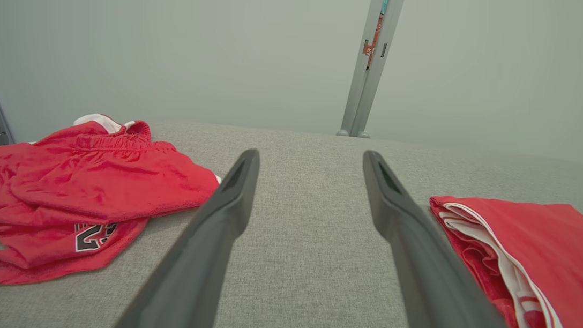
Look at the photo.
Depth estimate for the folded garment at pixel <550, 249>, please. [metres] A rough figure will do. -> 0.24
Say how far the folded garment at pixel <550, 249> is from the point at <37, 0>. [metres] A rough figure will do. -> 1.00
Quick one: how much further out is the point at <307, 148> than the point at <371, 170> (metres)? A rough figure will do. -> 0.31
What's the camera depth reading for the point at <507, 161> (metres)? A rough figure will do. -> 0.47
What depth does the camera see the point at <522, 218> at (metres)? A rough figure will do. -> 0.27
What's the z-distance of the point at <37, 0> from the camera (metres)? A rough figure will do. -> 0.57
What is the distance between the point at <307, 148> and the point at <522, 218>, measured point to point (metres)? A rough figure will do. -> 0.27
